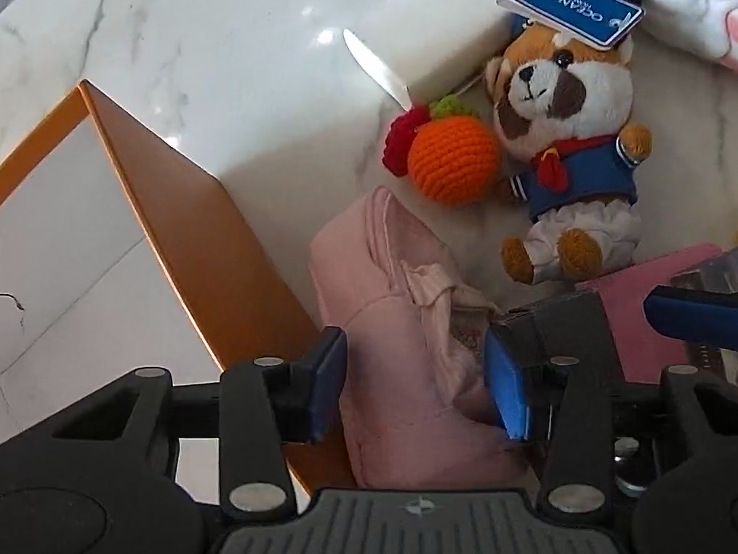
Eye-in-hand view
A grasp on the orange crocheted ball requires a jaw opening of about 4cm.
The vector from the orange-rimmed white cardboard box seen at x=99, y=257 to the orange crocheted ball seen at x=455, y=155 has a length of 20cm.
In this image, the depth of the orange crocheted ball is roughly 23cm.
